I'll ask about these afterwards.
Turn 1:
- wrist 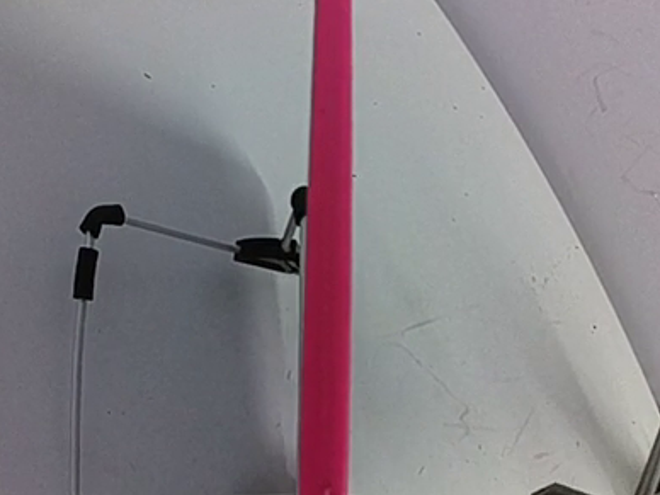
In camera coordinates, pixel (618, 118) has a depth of 65 centimetres.
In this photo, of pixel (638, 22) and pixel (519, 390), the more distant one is pixel (638, 22).
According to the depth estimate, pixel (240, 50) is 45 centimetres from the camera.
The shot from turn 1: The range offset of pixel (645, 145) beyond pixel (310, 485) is 57 centimetres.
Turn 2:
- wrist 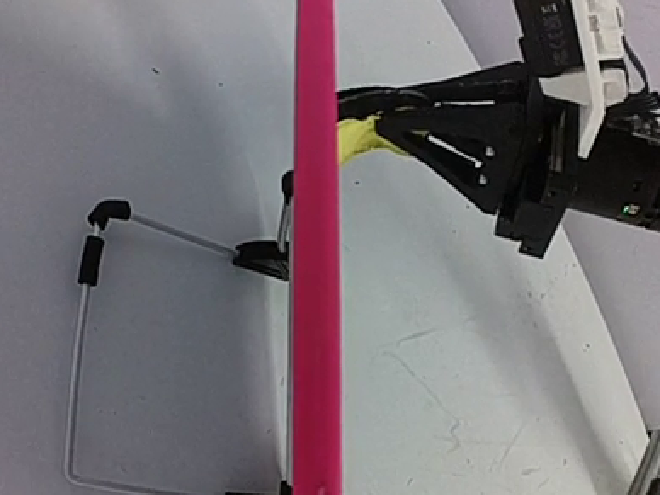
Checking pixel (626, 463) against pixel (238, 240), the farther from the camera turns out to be pixel (626, 463).
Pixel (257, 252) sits 38 centimetres from the camera.
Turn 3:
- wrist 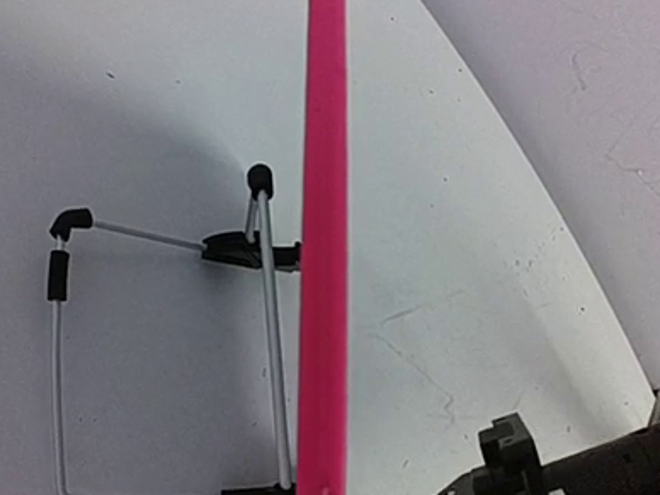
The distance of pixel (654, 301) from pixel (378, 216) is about 45 centimetres.
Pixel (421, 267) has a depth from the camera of 49 centimetres.
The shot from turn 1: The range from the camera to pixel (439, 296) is 49 centimetres.
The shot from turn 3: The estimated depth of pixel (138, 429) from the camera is 30 centimetres.
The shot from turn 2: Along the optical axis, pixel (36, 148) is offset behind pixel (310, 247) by 23 centimetres.
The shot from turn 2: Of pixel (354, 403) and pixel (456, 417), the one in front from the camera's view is pixel (354, 403).
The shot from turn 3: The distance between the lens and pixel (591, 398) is 59 centimetres.
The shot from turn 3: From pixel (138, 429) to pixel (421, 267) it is 28 centimetres.
